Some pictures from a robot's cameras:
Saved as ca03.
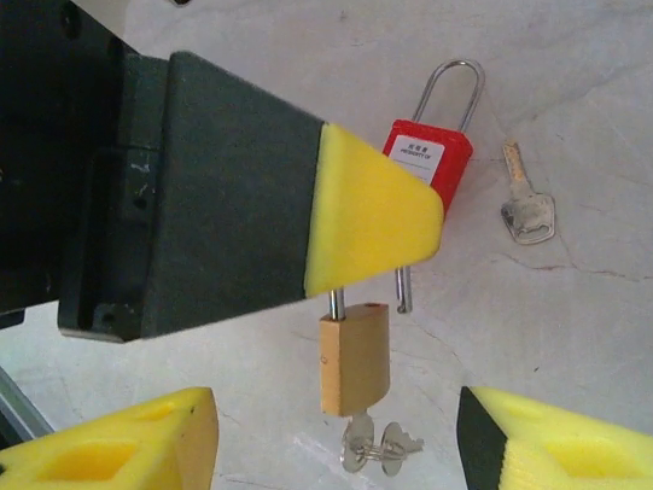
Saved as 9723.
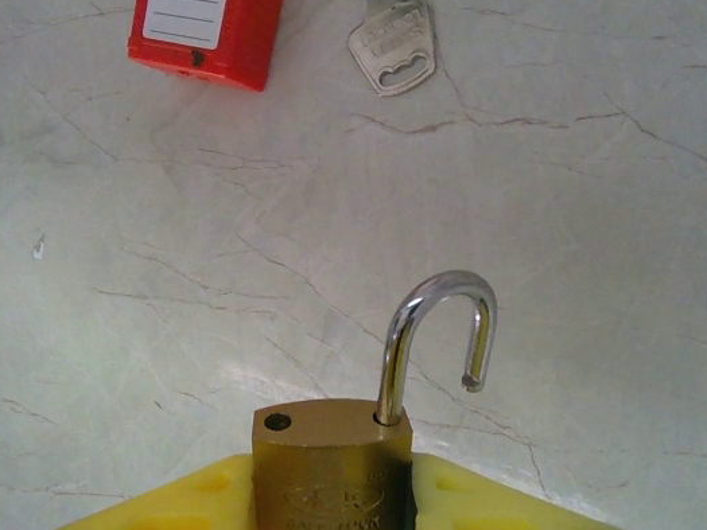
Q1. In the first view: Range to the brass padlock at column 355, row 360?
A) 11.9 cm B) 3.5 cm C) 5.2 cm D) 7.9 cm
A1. A

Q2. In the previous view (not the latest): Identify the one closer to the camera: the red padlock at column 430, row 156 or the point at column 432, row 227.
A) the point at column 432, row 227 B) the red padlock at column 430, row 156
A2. A

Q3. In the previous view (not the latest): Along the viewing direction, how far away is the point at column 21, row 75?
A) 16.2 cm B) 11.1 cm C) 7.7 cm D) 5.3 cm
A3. C

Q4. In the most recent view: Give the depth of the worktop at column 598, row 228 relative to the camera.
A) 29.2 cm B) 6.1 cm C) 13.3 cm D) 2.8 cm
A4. C

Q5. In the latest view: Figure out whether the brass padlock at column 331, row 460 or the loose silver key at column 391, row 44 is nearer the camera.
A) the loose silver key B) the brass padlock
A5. B

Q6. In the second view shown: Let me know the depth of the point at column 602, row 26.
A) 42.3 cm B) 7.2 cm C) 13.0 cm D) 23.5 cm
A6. C

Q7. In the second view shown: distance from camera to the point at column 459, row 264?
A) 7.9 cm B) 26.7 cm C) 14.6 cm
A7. C

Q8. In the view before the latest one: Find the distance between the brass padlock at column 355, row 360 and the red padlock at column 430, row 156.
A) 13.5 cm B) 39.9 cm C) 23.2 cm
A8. A

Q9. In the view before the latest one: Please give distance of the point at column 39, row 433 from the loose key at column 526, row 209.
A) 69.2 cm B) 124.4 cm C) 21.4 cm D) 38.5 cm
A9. D

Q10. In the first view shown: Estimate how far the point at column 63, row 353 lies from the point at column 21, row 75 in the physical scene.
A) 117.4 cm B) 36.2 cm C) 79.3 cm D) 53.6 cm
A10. B

